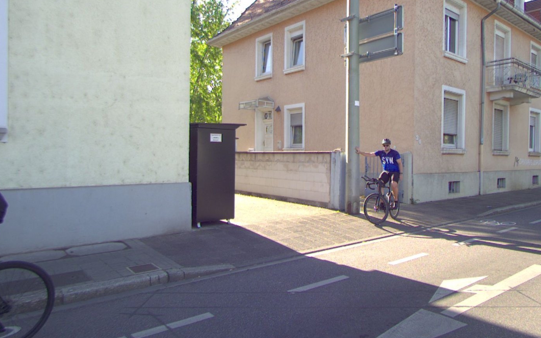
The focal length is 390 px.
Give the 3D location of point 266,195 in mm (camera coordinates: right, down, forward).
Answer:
(-120, 811, 12296)

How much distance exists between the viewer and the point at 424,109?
40.1 ft

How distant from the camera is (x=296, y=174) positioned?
36.7ft

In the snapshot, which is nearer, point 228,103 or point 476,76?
point 476,76

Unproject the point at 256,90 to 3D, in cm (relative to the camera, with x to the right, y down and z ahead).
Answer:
(-66, -364, 1853)

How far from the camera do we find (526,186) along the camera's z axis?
695 inches

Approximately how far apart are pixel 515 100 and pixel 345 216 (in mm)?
12227

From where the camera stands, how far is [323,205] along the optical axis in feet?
33.4

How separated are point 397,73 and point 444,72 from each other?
1877mm

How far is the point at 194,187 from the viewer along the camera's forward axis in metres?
7.53

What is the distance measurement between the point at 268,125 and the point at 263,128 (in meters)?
0.30

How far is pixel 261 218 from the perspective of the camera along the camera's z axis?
8490 mm

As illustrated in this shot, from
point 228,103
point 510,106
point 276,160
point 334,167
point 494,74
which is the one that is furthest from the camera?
point 228,103

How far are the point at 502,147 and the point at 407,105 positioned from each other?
6.90 metres

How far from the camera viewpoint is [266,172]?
40.5 feet

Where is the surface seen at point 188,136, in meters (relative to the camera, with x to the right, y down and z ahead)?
(-1.63, -0.62, 7.78)

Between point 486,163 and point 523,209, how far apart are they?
4.20 meters

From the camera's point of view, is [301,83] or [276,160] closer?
[276,160]

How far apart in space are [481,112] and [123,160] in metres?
13.6

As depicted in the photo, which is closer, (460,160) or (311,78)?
(460,160)

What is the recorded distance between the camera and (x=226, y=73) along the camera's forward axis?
67.9 ft

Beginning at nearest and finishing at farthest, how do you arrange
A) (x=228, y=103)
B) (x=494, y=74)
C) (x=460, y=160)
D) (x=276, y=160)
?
(x=276, y=160) < (x=460, y=160) < (x=494, y=74) < (x=228, y=103)

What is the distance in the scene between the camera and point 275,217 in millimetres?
8504
